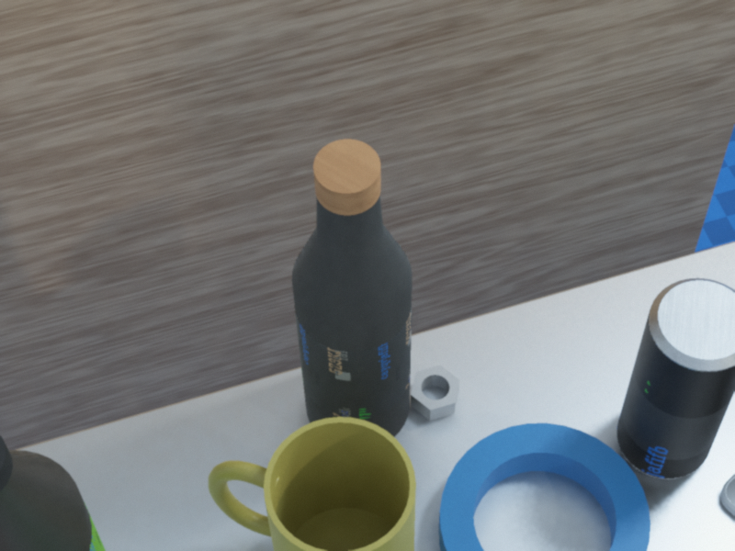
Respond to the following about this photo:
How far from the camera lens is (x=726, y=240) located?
1777 millimetres

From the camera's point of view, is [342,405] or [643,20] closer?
[342,405]

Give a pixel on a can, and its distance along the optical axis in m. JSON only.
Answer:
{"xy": [680, 379], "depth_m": 0.735}

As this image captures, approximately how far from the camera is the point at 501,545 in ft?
2.672

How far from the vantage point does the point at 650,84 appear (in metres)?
1.155

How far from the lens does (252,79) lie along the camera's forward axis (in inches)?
39.45

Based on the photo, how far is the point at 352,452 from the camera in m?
0.762

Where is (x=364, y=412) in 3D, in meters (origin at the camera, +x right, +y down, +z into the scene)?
(-0.002, 0.074, 0.806)

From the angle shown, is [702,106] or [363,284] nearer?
[363,284]

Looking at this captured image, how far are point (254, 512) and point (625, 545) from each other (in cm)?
19.7

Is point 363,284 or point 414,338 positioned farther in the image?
point 414,338

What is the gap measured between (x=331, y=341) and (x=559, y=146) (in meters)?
0.494

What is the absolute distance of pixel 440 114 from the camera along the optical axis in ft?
3.613

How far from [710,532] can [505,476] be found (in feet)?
0.378

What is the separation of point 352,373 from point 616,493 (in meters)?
0.161

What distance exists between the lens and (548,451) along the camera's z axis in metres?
0.817

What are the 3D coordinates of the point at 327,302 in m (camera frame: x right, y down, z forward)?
(-0.019, 0.013, 0.722)

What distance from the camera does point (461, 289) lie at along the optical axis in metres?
1.327
